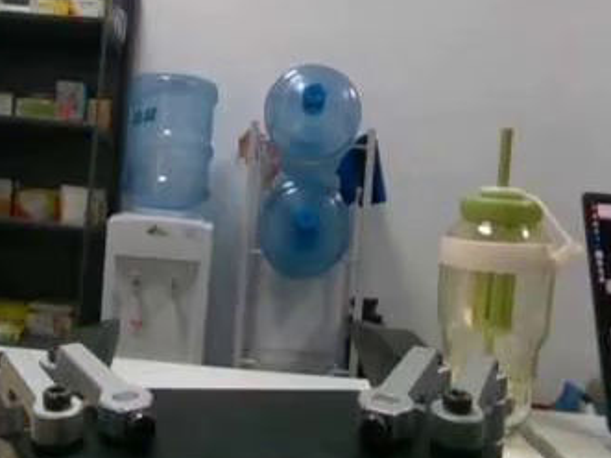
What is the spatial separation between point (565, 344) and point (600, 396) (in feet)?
0.725

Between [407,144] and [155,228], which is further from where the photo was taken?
[407,144]

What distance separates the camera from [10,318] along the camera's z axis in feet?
6.151

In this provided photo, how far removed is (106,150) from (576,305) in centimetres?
165.5

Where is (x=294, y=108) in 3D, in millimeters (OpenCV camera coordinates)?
(-35, -324, 1616)

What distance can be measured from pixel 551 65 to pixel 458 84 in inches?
12.05

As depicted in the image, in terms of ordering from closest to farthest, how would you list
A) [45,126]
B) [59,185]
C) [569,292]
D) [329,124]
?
[329,124], [45,126], [59,185], [569,292]

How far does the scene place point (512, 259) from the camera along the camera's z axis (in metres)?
0.591

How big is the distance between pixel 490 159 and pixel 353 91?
666mm

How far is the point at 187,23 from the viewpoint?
1988mm

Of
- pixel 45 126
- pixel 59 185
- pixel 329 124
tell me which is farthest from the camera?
pixel 59 185

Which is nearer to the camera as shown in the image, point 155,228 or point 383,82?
point 155,228

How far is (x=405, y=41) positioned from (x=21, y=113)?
4.250 feet

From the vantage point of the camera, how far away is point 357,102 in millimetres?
1689

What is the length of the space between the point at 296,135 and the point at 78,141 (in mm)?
830

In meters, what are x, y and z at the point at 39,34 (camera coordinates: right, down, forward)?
(-0.876, -0.643, 1.849)

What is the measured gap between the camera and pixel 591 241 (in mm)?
715

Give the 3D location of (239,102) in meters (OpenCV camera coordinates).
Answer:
(-0.231, -0.431, 2.030)

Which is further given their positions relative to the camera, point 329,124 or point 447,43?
point 447,43

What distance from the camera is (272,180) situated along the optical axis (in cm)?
182.5

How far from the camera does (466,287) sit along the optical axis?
61.1 cm

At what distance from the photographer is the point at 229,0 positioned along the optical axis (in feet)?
6.549

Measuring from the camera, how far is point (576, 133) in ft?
7.030
